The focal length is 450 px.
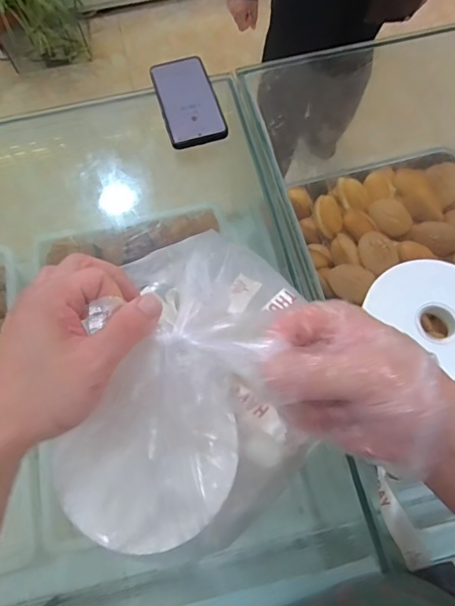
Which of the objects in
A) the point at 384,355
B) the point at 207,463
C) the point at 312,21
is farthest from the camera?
the point at 312,21

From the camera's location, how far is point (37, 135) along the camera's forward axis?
2365 mm

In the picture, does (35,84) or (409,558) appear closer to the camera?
(409,558)

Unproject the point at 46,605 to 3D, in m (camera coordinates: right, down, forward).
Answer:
(-0.279, 0.467, 0.701)

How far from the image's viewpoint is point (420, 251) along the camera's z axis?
32.70 inches

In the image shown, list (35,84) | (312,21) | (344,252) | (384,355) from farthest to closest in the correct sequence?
(35,84) > (312,21) > (344,252) > (384,355)

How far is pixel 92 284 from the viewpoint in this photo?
0.921ft

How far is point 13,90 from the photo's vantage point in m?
2.138

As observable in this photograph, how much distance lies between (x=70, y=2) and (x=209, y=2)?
2.129 feet

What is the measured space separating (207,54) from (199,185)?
2.692ft

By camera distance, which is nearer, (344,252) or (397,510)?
(397,510)

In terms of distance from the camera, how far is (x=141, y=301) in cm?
28.7

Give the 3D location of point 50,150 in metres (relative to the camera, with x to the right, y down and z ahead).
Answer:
(-0.928, -0.799, 2.385)

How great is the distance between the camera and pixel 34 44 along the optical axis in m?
1.890

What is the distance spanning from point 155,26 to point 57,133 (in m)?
0.737

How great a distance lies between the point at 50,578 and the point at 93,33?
7.623 feet

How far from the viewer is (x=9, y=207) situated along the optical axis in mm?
2316

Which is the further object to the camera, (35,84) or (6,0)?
(35,84)

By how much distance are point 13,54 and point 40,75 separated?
134 mm

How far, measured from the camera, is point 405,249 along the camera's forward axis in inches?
32.89

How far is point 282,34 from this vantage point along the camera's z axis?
1.239m

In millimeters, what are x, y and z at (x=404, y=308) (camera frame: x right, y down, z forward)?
(188, 6, 482)

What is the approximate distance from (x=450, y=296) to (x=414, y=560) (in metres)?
0.260
